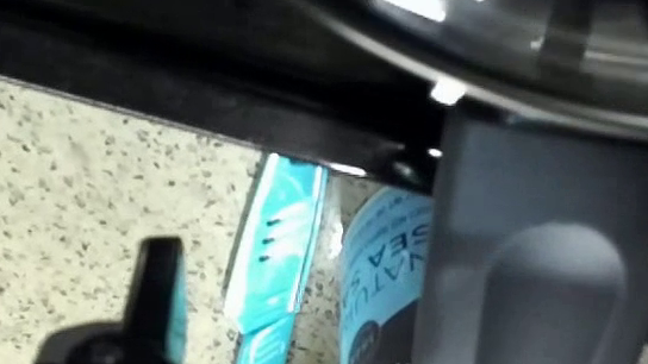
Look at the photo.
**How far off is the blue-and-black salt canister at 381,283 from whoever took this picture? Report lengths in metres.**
0.257

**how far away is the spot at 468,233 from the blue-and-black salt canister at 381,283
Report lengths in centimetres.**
12.1

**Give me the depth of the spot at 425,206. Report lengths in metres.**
0.270

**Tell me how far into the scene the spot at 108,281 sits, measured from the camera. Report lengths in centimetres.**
32.3

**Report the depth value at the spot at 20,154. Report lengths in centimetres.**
29.3

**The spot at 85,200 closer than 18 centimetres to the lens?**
no

